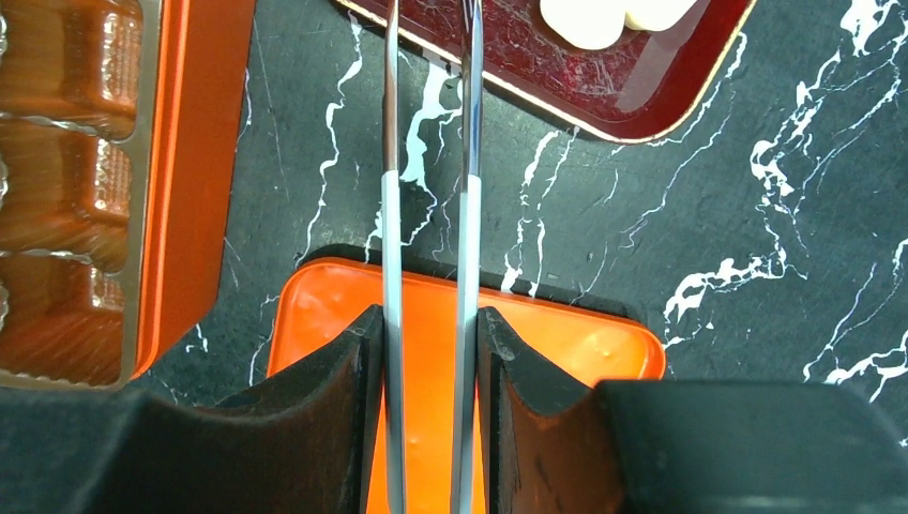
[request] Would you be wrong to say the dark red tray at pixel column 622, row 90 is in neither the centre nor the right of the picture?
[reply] yes
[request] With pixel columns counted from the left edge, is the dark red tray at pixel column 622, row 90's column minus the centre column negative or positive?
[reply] positive
